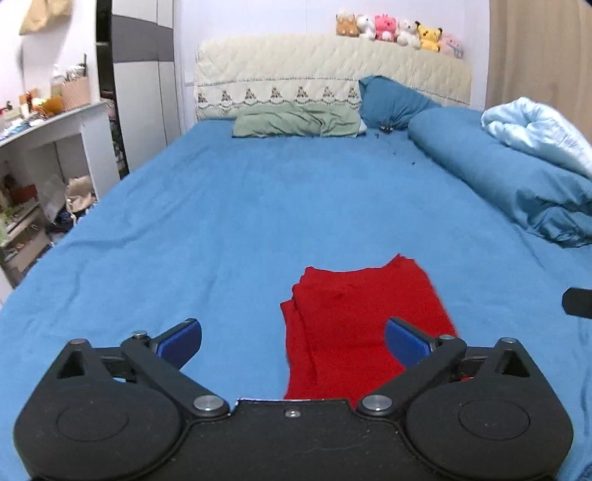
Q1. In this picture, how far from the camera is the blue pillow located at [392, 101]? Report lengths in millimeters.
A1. around 1392 mm

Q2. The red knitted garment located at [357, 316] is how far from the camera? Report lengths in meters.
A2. around 0.342 m

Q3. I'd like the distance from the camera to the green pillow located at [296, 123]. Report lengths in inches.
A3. around 49.6 in

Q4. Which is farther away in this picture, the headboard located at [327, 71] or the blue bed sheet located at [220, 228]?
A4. the headboard

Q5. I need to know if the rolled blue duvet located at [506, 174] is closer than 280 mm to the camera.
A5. no

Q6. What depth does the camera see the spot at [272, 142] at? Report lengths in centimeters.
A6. around 117.0 cm

